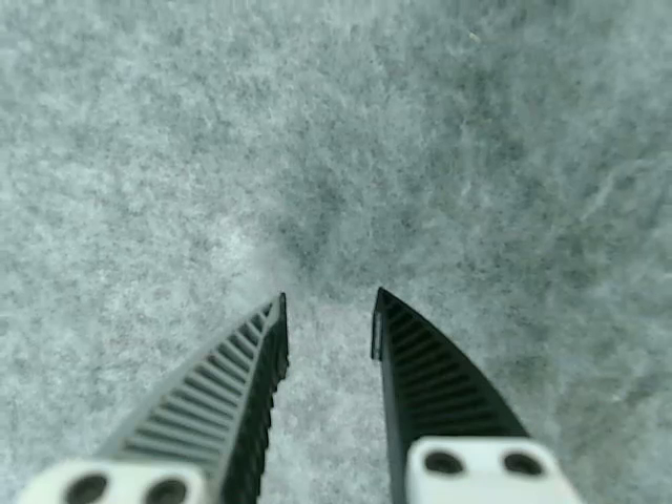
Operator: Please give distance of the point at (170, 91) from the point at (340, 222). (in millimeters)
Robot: approx. 50 millimeters
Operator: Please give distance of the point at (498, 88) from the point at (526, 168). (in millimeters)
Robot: approx. 21 millimeters
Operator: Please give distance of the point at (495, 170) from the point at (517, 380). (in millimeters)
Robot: approx. 61 millimeters
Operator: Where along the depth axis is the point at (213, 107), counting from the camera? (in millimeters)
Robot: approx. 111 millimeters
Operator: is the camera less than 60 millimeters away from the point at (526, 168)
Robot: nope
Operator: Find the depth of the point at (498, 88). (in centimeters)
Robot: approx. 11.3 centimeters
